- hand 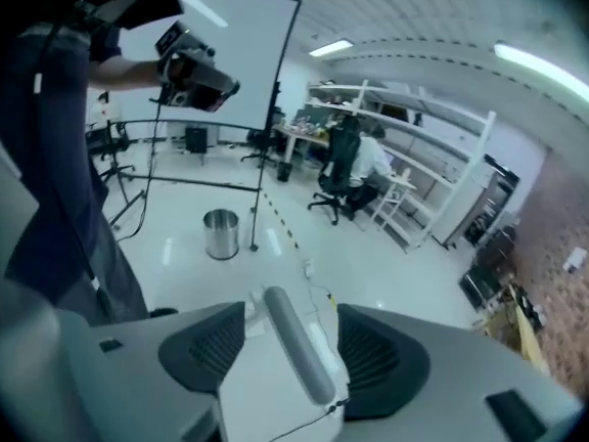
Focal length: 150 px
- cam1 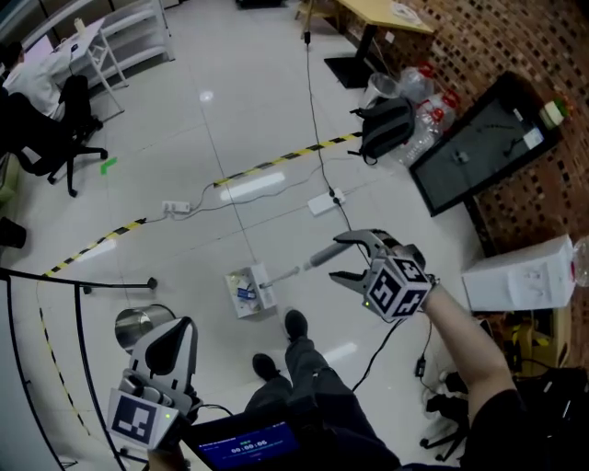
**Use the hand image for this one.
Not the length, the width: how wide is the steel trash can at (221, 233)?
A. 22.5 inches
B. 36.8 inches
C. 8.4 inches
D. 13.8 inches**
C.

